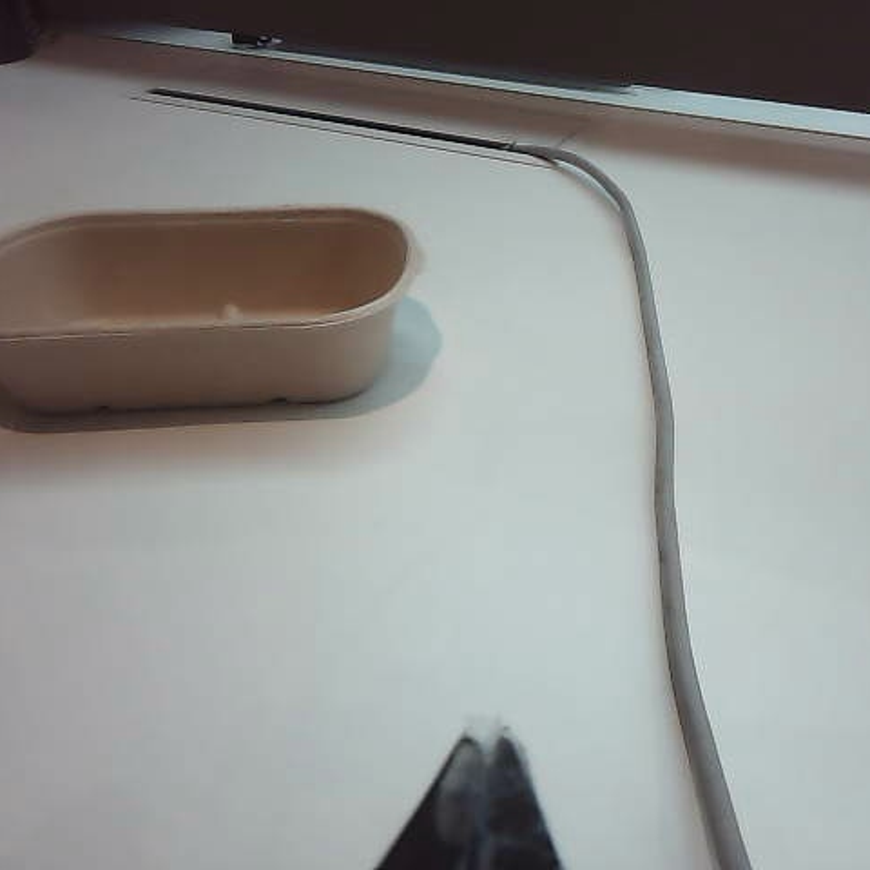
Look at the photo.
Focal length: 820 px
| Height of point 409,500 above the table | 0 millimetres |
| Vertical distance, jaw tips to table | 122 millimetres |
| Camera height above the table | 211 millimetres |
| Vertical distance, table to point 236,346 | 38 millimetres |
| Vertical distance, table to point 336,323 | 47 millimetres |
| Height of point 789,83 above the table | 39 millimetres |
